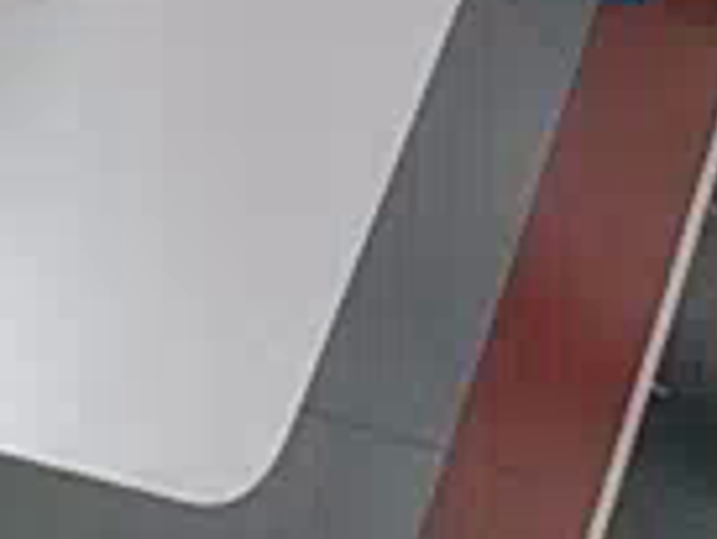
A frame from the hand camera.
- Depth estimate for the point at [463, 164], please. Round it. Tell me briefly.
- Measured from the camera, the point at [463, 164] is 2.1m away.
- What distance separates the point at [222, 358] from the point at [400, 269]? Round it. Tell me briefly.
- The direct distance between the point at [222, 358] and the point at [400, 269] works out to 1.5m.
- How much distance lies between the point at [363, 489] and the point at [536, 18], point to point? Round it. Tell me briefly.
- A string stretched from the point at [363, 489] to the point at [536, 18] would measure 0.9m.
